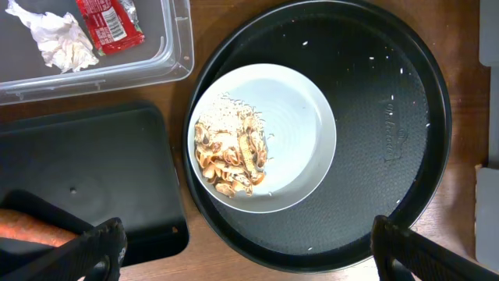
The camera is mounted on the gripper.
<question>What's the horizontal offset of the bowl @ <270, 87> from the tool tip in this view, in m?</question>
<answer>Right: 0.026 metres.</answer>
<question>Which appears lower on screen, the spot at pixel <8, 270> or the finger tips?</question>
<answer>The spot at pixel <8, 270>.</answer>
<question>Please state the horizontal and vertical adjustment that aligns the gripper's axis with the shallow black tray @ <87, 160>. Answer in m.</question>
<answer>Left: 0.198 metres / down: 0.084 metres.</answer>
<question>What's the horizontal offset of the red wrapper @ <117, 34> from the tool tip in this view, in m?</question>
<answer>Left: 0.150 metres.</answer>
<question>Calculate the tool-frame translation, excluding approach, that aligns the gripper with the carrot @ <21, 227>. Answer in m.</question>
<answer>Left: 0.260 metres / down: 0.142 metres.</answer>
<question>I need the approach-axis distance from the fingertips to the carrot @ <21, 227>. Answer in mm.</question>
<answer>About 142 millimetres.</answer>
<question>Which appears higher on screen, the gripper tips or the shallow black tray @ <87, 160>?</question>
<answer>The shallow black tray @ <87, 160>.</answer>
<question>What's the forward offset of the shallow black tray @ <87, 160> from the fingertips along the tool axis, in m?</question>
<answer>About 0.194 metres.</answer>
